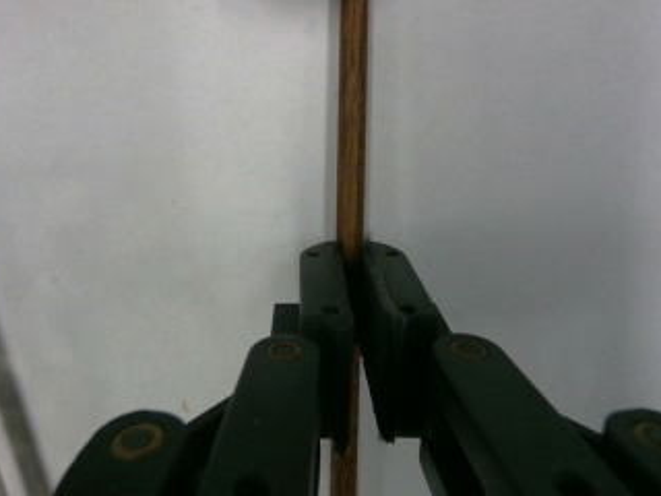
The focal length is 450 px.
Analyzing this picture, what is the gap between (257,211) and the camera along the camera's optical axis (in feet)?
0.337

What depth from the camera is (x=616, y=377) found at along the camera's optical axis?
11.6 cm

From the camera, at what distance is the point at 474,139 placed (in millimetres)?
100

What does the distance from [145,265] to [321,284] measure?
0.051m

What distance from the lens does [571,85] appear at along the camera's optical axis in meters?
0.097

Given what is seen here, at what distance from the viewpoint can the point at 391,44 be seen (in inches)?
3.70

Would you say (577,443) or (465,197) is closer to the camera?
(577,443)

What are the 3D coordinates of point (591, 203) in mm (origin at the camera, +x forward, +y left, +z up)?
(104, -59, 10)

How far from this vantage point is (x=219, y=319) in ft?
0.360

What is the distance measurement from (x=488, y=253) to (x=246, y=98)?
6.5cm

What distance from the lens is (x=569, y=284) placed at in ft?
0.357

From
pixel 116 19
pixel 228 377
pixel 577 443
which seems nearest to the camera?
pixel 577 443

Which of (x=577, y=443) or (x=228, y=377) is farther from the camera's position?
(x=228, y=377)

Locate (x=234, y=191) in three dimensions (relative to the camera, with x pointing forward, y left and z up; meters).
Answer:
(0.101, 0.022, 0.013)

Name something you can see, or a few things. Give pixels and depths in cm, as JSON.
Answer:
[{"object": "brown chopstick", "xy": [350, 125], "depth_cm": 9.8}]

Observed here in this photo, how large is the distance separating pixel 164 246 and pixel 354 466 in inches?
2.72

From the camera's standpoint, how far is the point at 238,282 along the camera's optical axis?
107 mm

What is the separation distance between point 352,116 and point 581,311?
0.238 feet
